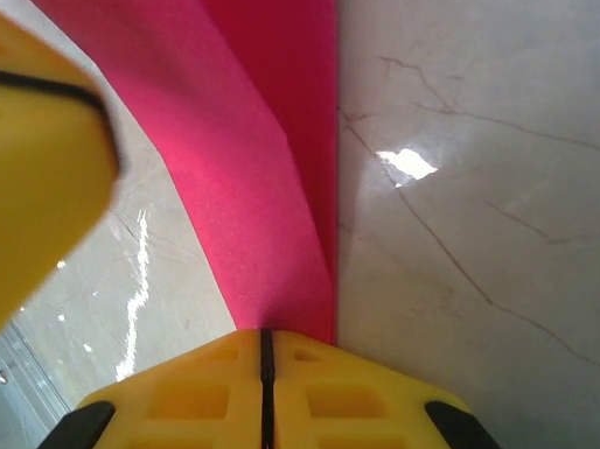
What is the fingertip distance to the paper at <245, 133> in centimetres? Write numbers in words. -> five centimetres
